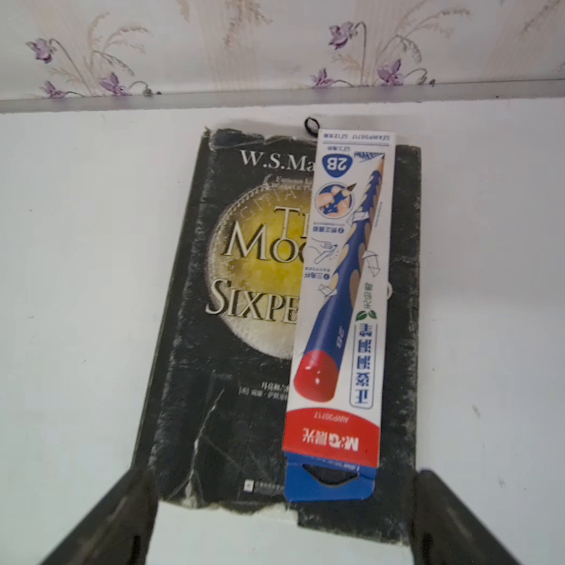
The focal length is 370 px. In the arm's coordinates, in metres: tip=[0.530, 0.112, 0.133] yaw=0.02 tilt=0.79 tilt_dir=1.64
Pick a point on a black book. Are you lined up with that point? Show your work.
Black book: at (216, 395)
Spot straight below the gripper: (284, 452)
Offset right in the image ~ -0.038 m
Offset up in the image ~ 0.026 m
Image right, in the arm's axes = (cos(yaw), sin(yaw)) = (cos(0.02), sin(0.02)) = (1.000, 0.020)
Image up, in the arm's axes = (-sin(yaw), cos(yaw)) = (-0.020, 1.000)
Move = offset right * image right + offset up * image up = -0.038 * (1.000, 0.020) + 0.026 * (-0.020, 1.000) = (-0.039, 0.025) m
Target = tip + move = (0.530, 0.112) + (-0.039, 0.025) = (0.491, 0.137) m
Length of the move = sqrt((-0.039)**2 + 0.025**2) = 0.046 m
Lined up (within 0.02 m)? 0.046 >= 0.02, so no
